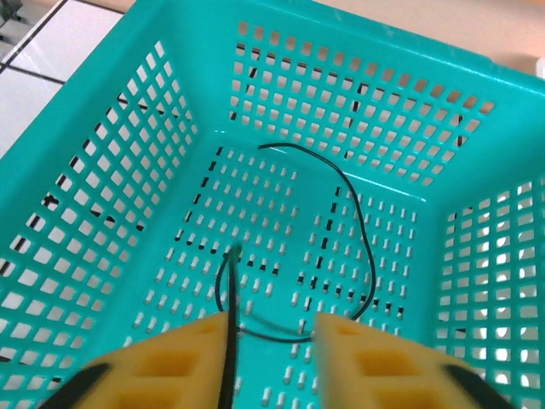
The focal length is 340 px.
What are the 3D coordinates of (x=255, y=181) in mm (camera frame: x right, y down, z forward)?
(-12, -19, 263)

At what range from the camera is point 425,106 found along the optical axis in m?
0.22

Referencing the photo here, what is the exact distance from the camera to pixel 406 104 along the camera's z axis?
0.22m

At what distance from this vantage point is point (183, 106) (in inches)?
9.29

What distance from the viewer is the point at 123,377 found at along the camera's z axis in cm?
6.1

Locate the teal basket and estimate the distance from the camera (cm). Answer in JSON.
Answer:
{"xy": [111, 170], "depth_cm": 18.1}

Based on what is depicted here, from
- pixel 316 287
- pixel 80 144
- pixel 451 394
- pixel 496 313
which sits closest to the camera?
pixel 451 394

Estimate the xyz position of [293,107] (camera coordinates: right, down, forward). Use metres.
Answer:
(0.017, -0.073, 0.250)

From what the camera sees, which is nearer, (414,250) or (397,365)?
(397,365)

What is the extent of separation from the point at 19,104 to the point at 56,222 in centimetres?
18.1

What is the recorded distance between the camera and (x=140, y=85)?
18.7 centimetres

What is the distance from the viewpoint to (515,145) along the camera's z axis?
20.4 cm

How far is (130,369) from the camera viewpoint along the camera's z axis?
0.06 meters

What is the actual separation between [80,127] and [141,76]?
5.7cm

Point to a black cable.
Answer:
[362, 230]

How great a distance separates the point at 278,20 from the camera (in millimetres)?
202

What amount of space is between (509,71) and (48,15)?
382 mm

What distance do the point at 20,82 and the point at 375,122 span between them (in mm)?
290

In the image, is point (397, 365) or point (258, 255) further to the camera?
point (258, 255)
